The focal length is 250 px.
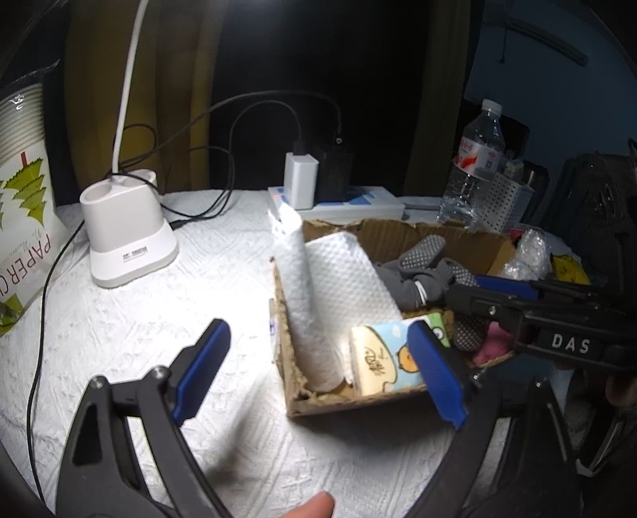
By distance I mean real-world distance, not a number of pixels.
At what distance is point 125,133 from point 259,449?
42.1 centimetres

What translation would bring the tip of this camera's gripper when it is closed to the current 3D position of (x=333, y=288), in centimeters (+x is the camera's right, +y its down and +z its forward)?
(1.1, -1.6, 2.0)

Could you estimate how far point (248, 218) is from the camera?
11.59 inches

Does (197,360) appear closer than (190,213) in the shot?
Yes

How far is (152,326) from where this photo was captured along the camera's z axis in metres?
0.155

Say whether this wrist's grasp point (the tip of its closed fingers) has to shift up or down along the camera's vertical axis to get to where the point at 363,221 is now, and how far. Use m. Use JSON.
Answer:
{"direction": "up", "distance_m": 0.063}

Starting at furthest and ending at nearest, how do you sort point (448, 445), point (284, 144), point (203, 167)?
point (284, 144) > point (203, 167) > point (448, 445)

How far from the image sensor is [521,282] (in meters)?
0.138

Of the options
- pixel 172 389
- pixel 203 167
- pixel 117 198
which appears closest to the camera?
pixel 172 389

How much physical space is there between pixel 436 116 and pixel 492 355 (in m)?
0.922

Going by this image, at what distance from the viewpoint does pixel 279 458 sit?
4.13 inches

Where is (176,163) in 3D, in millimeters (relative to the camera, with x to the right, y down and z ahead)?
(-261, -177, 379)

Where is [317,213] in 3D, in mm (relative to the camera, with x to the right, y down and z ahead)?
(1, -52, 288)

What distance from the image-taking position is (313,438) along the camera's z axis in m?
0.119

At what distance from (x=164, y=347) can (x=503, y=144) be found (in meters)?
0.467

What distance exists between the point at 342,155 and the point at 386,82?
684mm

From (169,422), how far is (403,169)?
1078mm

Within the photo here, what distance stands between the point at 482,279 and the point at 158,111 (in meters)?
0.508

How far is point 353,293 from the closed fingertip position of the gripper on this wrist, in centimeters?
3.4

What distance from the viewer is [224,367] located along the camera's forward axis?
5.75 inches

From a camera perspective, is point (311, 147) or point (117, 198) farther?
point (311, 147)

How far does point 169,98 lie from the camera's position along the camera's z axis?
0.957ft

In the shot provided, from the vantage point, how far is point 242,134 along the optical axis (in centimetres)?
58.9

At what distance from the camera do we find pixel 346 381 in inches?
5.72

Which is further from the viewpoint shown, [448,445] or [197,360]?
[448,445]

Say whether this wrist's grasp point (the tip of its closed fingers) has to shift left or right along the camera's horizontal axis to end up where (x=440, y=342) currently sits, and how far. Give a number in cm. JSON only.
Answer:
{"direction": "right", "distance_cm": 5.3}

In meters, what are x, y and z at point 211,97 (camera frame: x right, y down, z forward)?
(-0.189, -0.289, 0.340)
